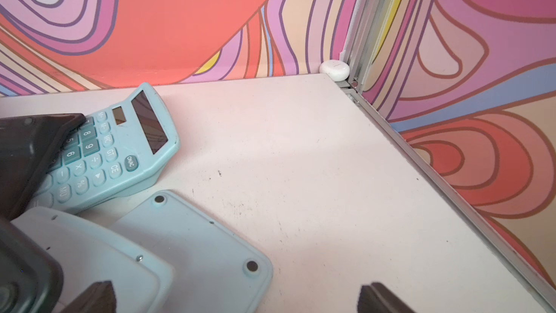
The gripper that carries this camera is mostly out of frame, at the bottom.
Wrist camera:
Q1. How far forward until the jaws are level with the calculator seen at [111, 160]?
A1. around 14.2 centimeters

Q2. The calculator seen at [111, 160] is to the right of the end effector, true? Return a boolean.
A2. false

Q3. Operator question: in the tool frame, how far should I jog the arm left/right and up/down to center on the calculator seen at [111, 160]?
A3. 12.1 centimeters to the left, then 2.2 centimeters down

